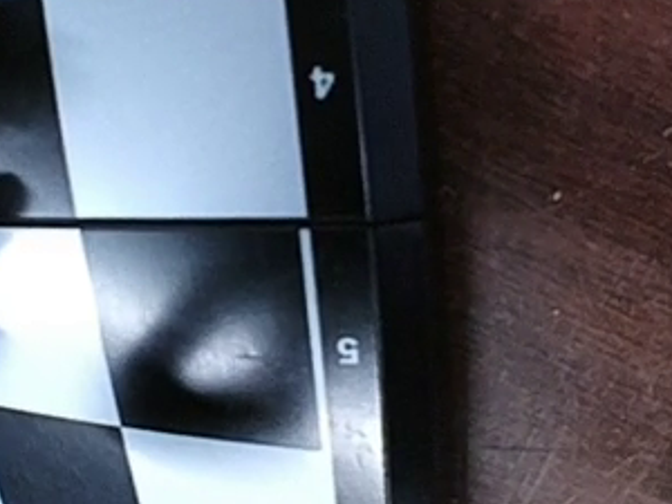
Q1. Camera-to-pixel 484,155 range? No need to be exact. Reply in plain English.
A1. In camera coordinates, pixel 484,155 has a depth of 10 cm.

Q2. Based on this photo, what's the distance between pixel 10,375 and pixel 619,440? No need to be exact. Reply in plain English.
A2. The distance separating pixel 10,375 and pixel 619,440 is roughly 9 cm.

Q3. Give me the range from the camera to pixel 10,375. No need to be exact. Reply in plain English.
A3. In this image, the depth of pixel 10,375 is roughly 11 cm.

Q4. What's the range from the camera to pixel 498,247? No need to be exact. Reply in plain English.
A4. The camera is separated from pixel 498,247 by 10 cm.

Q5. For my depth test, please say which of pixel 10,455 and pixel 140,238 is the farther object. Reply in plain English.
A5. Of pixel 10,455 and pixel 140,238, the one with the larger depth is pixel 10,455.

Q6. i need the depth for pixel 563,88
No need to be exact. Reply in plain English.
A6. The estimated depth of pixel 563,88 from the camera is 9 cm.

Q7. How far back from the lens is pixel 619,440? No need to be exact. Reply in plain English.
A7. The distance from the camera to pixel 619,440 comes out to 11 cm.

